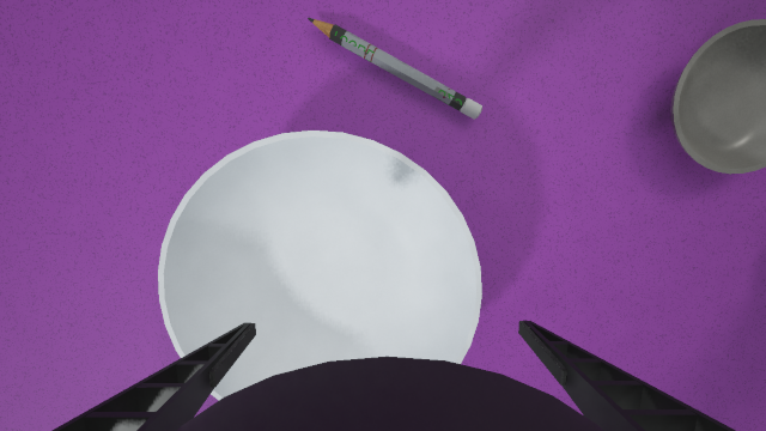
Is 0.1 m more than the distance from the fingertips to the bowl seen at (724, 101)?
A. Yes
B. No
B. No

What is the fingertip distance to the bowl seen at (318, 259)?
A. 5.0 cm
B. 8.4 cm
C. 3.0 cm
B. 8.4 cm

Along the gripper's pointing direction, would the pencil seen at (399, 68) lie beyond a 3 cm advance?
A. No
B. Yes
B. Yes

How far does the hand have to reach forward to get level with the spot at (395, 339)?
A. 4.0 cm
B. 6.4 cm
B. 6.4 cm

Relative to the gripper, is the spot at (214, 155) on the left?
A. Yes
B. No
A. Yes

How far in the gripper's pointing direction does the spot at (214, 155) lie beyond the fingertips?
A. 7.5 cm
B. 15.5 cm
A. 7.5 cm

